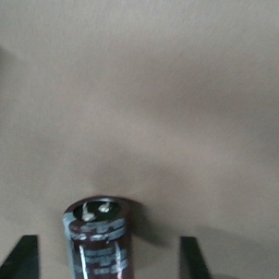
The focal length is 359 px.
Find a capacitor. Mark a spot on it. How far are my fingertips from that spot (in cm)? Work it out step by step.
Where the fingertips would meet: at (108, 265), depth ≈ 16.4 cm
Capacitor: at (101, 255), depth ≈ 14.8 cm
Forward = object depth - fingertip depth = 14.8 - 16.4 = -1.6 cm
Right of the fingertips ≈ -0.2 cm
Down from the fingertips ≈ -1.0 cm
Straight-line distance = √(forward² + right² + down²) = √((-1.6)² + (-0.2)² + (-1.0)²) = 1.9 cm
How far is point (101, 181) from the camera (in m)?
0.171
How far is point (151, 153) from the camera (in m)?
0.161
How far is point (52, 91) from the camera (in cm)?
16.4
